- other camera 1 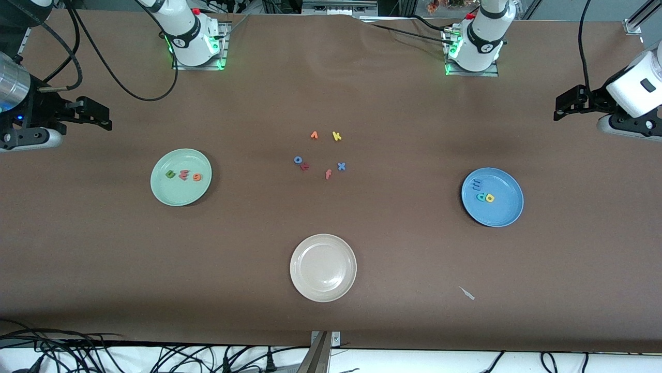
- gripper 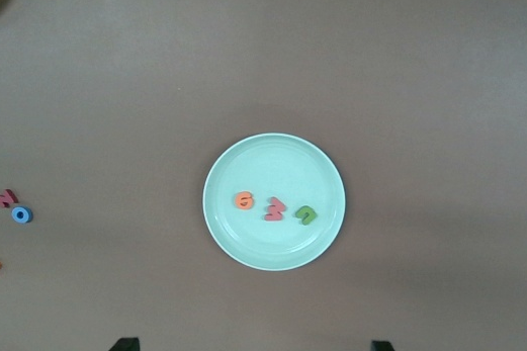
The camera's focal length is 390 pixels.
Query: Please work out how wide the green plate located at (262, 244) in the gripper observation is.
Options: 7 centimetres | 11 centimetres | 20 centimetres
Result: 20 centimetres
